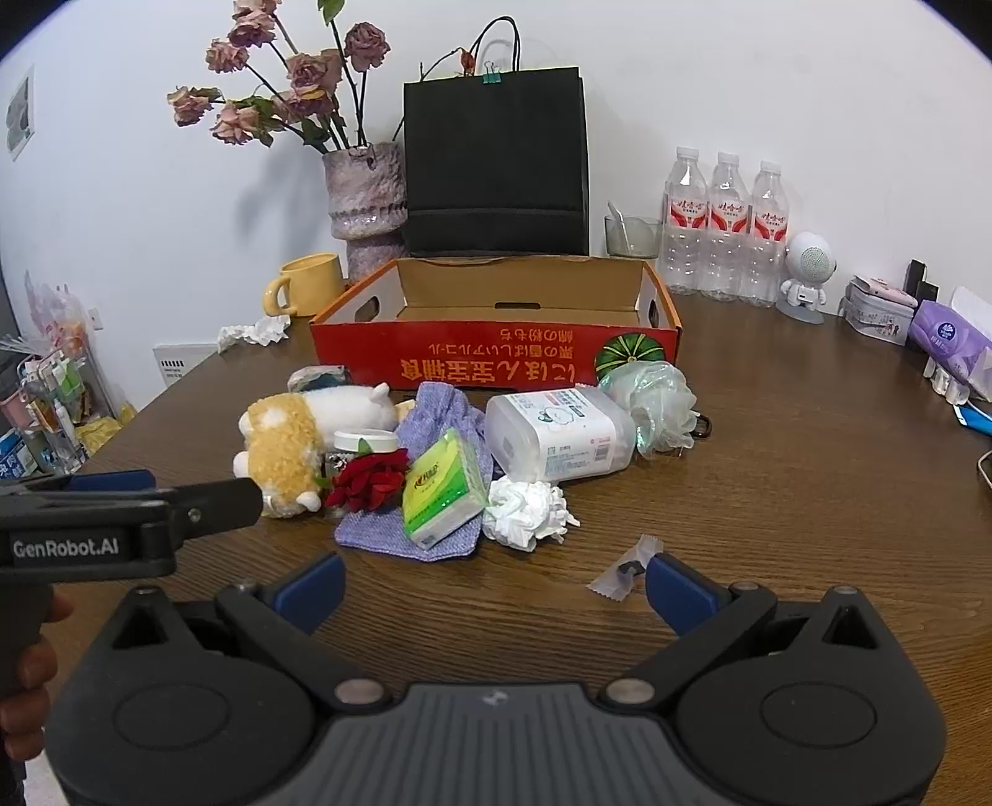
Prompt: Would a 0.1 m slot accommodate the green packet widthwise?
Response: Yes.

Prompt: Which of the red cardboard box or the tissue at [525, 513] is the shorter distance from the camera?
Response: The tissue.

